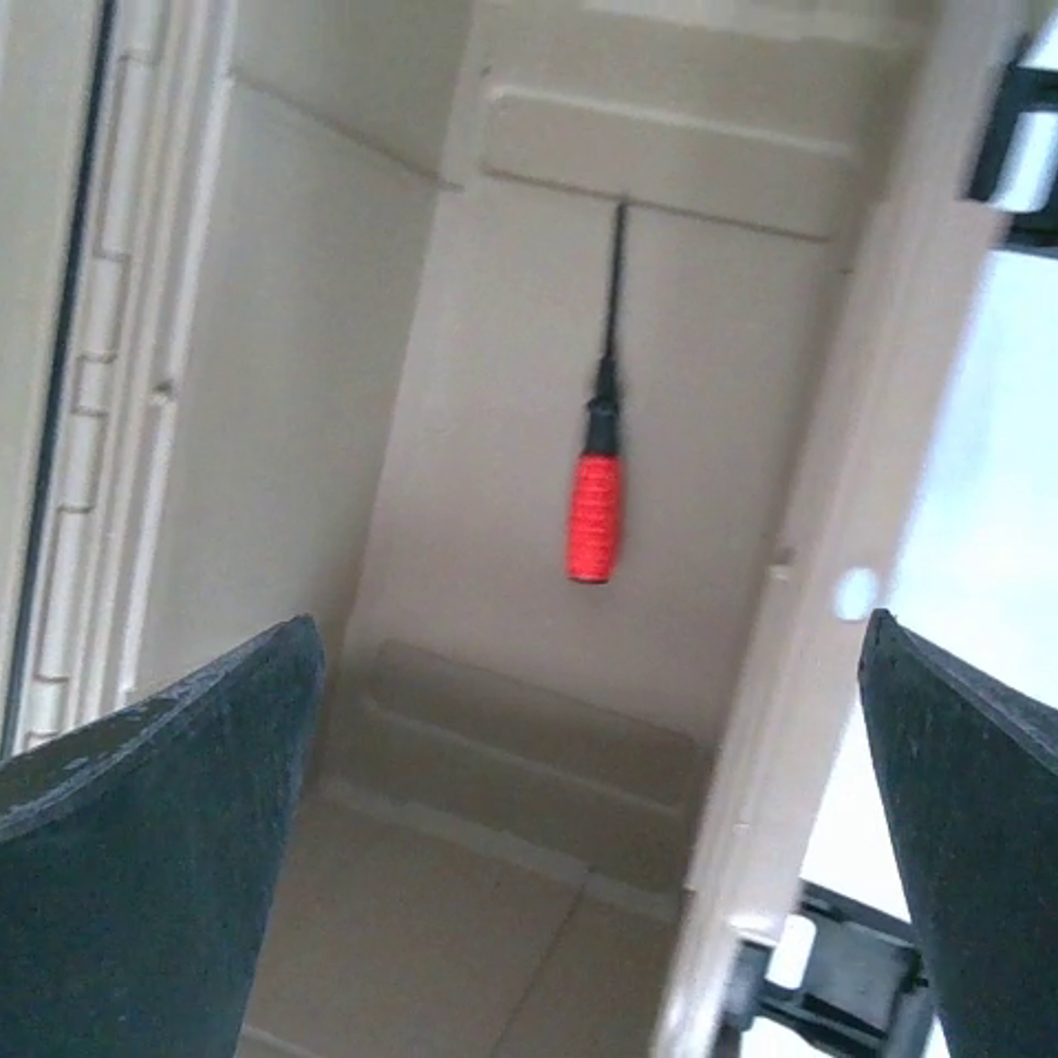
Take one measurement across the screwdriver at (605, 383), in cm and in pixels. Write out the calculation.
Real size: about 17.0 cm
Edge pixels: (591, 583), (618, 203)
Apparent size = sqrt((618 - 591)^2 + (583 - 203)^2) = 381 px
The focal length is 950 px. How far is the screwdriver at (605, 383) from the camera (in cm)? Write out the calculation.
Depth = focal length * real size / apparent size = 950 * 17.0 / 381 = 42.4 cm
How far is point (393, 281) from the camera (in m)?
0.415
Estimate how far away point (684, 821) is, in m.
0.443
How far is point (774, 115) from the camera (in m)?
0.399
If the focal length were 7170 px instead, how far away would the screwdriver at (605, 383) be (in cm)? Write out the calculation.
Depth = focal length * real size / apparent size = 7170 * 17.0 / 381 = 319.9 cm
